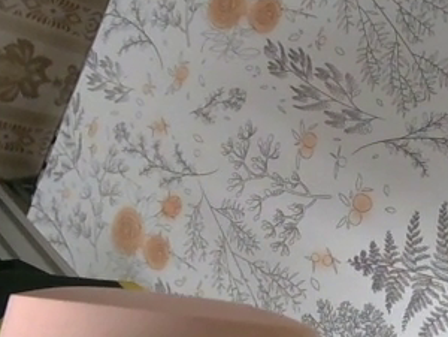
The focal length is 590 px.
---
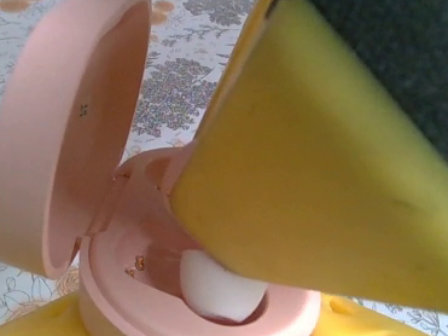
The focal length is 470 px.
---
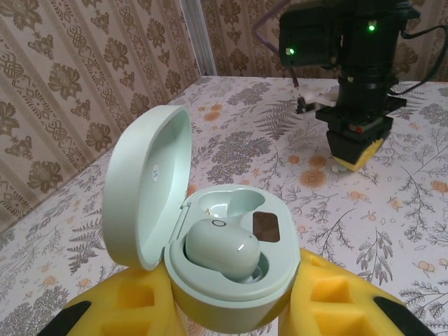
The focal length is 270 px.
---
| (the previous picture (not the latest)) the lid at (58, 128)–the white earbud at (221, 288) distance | 3.1 centimetres |
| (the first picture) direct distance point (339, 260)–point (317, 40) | 14.8 centimetres |
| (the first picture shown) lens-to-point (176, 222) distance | 46.1 centimetres |
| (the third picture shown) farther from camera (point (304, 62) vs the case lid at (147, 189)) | point (304, 62) |
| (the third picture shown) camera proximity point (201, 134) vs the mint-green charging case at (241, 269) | the mint-green charging case at (241, 269) |
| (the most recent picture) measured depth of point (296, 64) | 33.4 centimetres |
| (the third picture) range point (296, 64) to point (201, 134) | 29.1 centimetres |
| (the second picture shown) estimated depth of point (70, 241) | 7.7 centimetres |
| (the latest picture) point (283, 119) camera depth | 56.3 centimetres |
